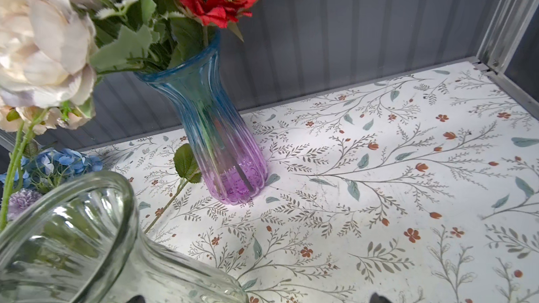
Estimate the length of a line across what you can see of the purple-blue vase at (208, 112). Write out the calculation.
True size ≈ 20.6 cm
Opposite edges: (182, 62), (253, 197)
Size in the image = √((253 − 182)² + (197 − 62)²) = 153 px
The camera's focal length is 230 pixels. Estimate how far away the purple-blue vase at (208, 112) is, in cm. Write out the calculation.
Depth = focal length × true size / size in the image = 230 × 20.6 / 153 = 31.0 cm
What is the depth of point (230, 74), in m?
0.517
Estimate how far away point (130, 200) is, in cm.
12.3
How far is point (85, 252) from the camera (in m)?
0.158
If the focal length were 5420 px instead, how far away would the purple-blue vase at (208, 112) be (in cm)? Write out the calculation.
Depth = focal length × true size / size in the image = 5420 × 20.6 / 153 = 729.8 cm
